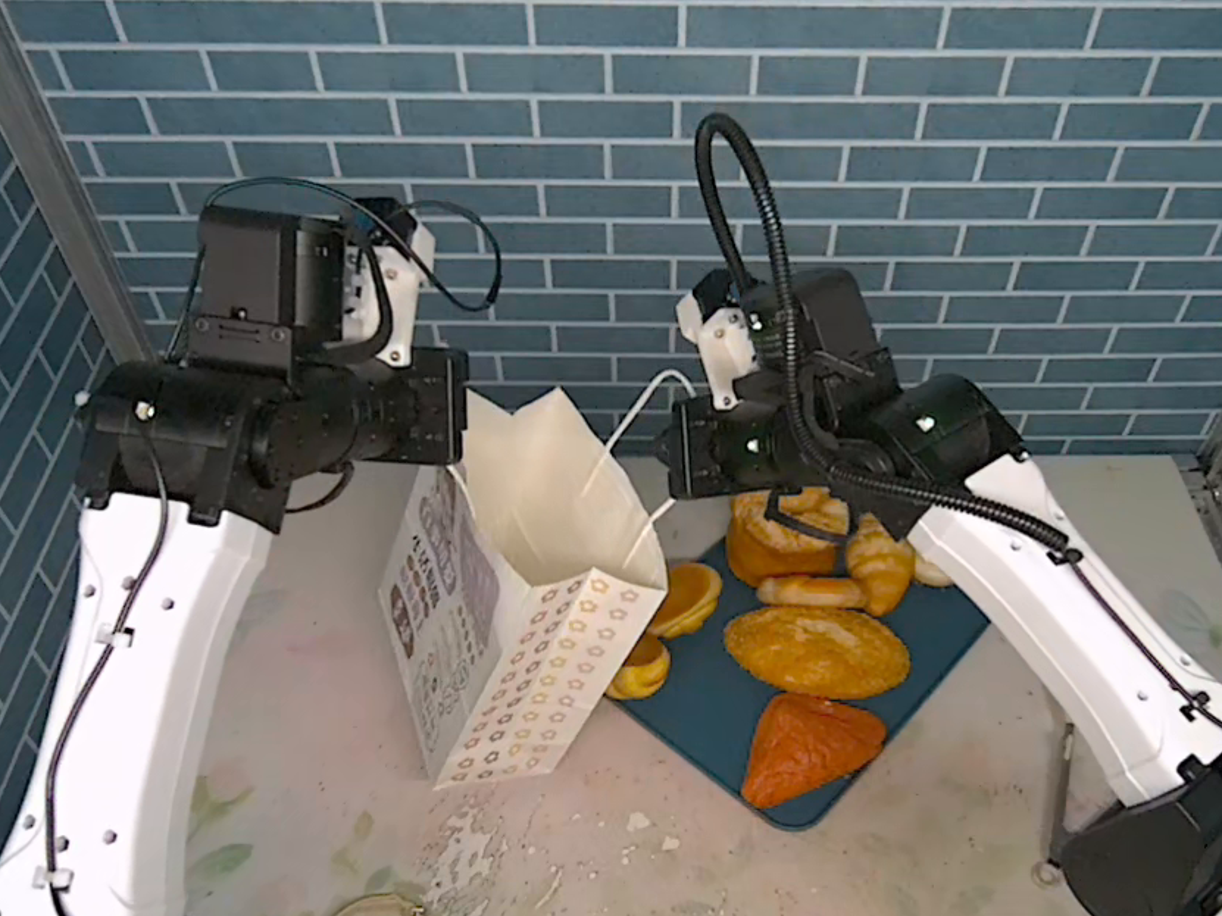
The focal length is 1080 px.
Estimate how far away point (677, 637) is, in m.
1.054
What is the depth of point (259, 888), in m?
0.924
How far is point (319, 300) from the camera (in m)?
0.528
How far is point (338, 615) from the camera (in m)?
1.114
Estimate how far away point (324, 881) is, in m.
0.926
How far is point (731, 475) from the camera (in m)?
0.713
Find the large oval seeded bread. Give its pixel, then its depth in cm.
(772, 646), 101.8 cm
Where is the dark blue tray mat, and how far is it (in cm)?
(766, 702), 101.6 cm
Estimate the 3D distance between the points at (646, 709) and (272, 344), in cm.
59.0
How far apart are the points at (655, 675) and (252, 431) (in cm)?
57.4
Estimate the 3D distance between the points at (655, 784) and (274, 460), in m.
0.594
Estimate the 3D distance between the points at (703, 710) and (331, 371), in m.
0.561
